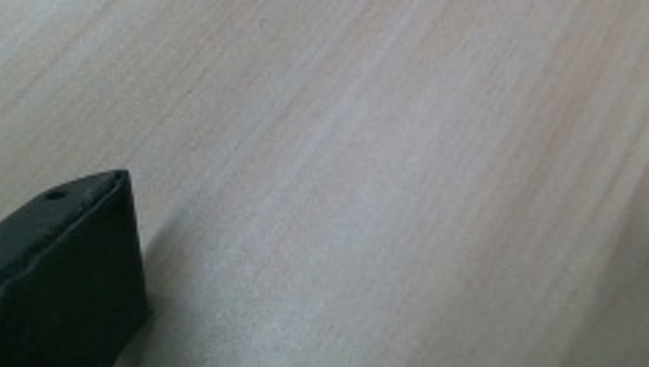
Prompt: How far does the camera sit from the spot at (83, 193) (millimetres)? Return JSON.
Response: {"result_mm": 80}

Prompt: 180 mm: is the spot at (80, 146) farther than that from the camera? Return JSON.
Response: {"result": false}

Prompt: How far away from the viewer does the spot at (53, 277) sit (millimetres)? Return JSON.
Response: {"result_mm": 70}

